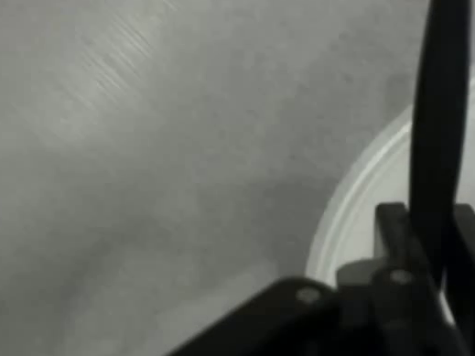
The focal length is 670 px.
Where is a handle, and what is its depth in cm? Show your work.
Pixel: (438, 97)
Edge pixels: (411, 120), (466, 125)
Apparent span = √((466 − 411)² + (125 − 120)²) = 55 px
Actual span ≈ 1.1 cm
Depth = focal length × actual span ÷ apparent span = 670 × 1.1 ÷ 55 = 13.4 cm
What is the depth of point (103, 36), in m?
0.264
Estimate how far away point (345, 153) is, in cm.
25.5
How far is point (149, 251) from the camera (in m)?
0.287
